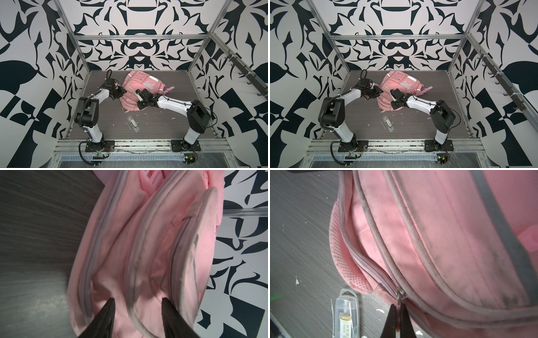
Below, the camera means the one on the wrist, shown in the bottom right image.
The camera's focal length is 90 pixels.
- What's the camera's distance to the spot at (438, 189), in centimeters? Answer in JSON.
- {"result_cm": 7.4}
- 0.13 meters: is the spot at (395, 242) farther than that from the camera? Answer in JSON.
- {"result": false}
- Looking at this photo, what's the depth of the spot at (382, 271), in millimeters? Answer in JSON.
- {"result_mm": 98}
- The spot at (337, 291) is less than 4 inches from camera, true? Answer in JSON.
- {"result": false}
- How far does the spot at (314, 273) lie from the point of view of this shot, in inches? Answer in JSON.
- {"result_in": 8.1}
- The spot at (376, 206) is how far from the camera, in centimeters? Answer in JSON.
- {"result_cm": 8.9}
